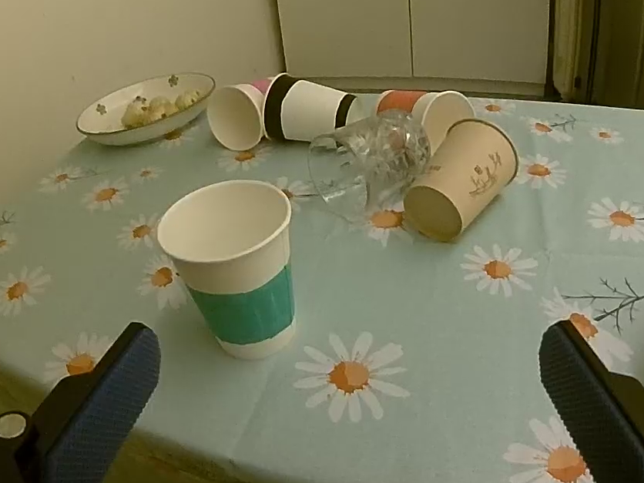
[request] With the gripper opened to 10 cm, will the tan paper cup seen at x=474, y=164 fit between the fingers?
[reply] yes
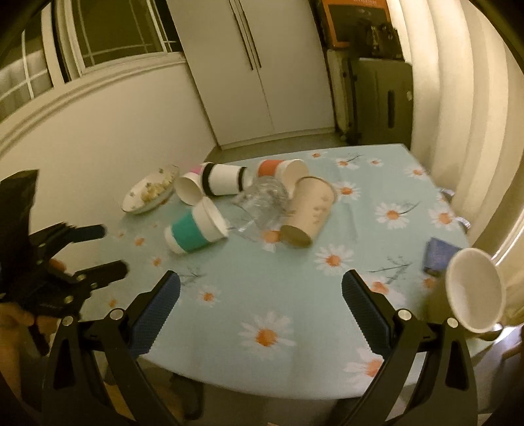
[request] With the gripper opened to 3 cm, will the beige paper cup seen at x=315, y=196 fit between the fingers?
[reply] no
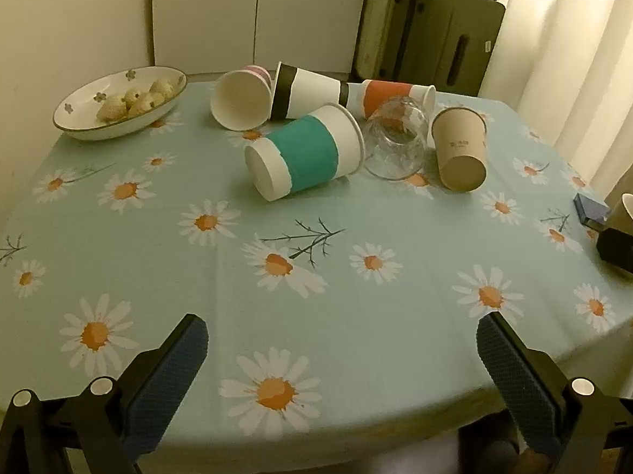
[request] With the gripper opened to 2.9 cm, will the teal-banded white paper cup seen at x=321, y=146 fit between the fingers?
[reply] no
